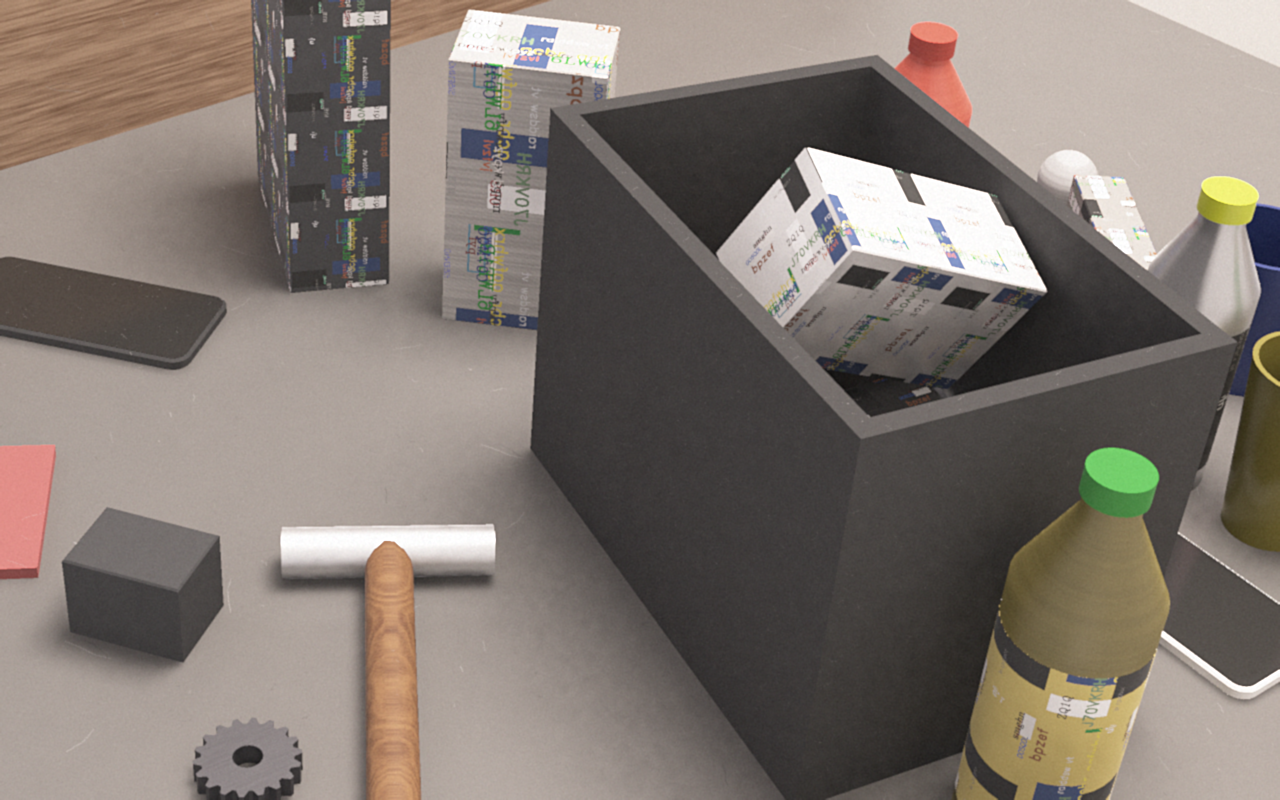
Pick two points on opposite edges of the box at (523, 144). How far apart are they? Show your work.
Real size ≈ 19.2 cm
Endpoints: (503, 325), (538, 18)
Size in pixels = √((538 - 503)² + (325 - 18)²) = 309 px
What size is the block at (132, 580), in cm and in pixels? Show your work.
Real size ≈ 8.5 cm
Endpoints: (62, 561), (223, 605)
Size in pixels = √((223 - 62)² + (605 - 561)²) = 167 px
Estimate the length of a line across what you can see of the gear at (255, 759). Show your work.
Real size ≈ 4.9 cm
Endpoints: (195, 759), (302, 759)
Size in pixels = 302 - 195 = 107 px
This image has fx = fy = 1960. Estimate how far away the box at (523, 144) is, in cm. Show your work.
Depth = focal length · real size / size in pixels = 1960 · 19.2 / 309 = 121.8 cm
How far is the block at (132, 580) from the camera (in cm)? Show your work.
Depth = focal length · real size / size in pixels = 1960 · 8.5 / 167 = 99.8 cm
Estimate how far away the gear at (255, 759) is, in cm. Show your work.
Depth = focal length · real size / size in pixels = 1960 · 4.9 / 107 = 89.8 cm
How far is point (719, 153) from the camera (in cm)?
106.2
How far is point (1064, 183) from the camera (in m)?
1.384
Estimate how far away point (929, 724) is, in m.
0.938
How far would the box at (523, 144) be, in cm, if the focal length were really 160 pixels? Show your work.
Depth = focal length · real size / size in pixels = 160 · 19.2 / 309 = 9.9 cm
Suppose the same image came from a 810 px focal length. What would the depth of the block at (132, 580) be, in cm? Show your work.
Depth = focal length · real size / size in pixels = 810 · 8.5 / 167 = 41.2 cm
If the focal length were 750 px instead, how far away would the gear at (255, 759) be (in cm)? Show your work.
Depth = focal length · real size / size in pixels = 750 · 4.9 / 107 = 34.3 cm
